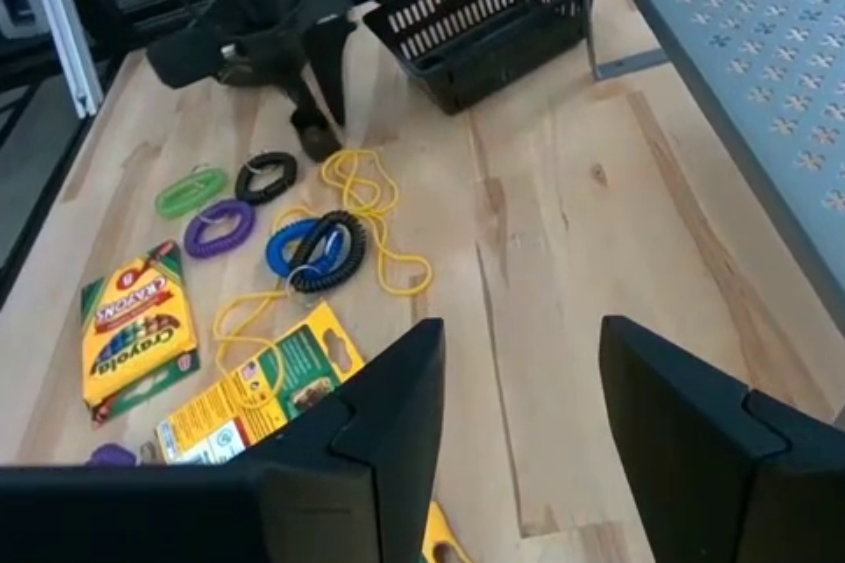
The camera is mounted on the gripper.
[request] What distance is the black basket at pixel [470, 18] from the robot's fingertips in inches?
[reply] Close to 16.7 in.
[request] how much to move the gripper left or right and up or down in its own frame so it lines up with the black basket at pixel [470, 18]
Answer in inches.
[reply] Shift 0.8 in left and 2.8 in up.
